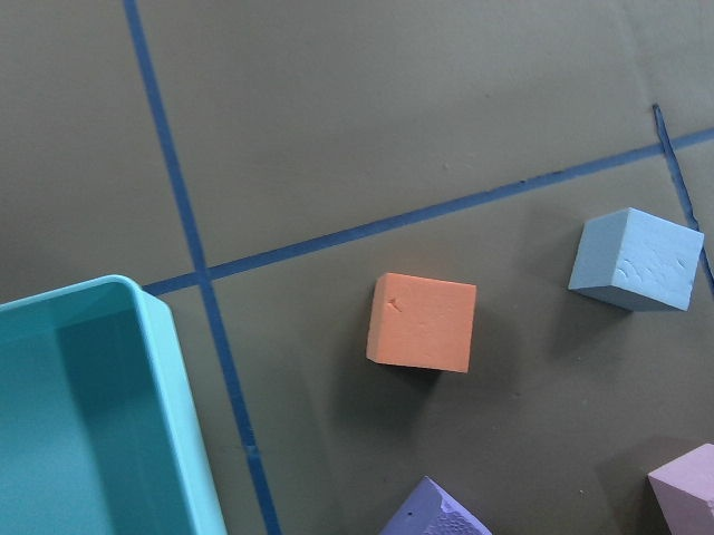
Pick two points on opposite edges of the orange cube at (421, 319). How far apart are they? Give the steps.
True size ≈ 5.9 cm
Edges: (416, 367), (426, 278)
Size in pixels = √((426 - 416)² + (367 - 278)²) = 90 px
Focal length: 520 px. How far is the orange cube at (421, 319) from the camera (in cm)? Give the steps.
Depth = focal length · true size / size in pixels = 520 · 5.9 / 90 = 34.1 cm
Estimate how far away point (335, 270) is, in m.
0.402
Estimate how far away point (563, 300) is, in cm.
42.1
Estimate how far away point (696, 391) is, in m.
0.427
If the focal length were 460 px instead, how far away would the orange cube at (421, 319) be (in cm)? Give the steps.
Depth = focal length · true size / size in pixels = 460 · 5.9 / 90 = 30.2 cm
